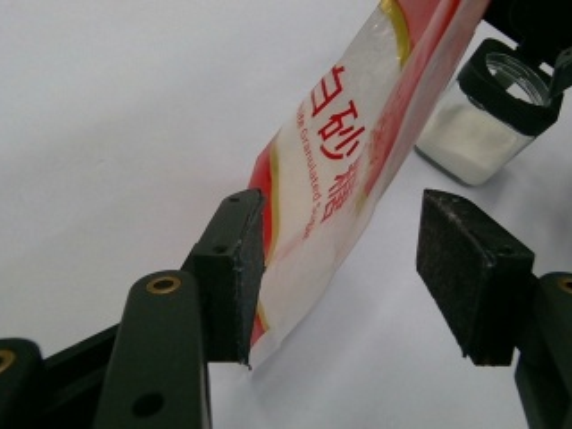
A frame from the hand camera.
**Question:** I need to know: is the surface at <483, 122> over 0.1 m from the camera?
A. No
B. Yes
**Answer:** B

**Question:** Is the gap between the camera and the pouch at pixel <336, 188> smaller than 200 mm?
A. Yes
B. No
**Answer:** A

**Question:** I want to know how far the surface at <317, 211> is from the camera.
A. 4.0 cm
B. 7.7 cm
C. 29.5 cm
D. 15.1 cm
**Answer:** D

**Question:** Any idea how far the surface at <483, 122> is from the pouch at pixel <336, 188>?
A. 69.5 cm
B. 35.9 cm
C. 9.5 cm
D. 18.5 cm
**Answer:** D

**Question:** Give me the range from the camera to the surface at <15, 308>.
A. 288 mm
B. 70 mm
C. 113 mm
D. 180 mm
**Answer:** D

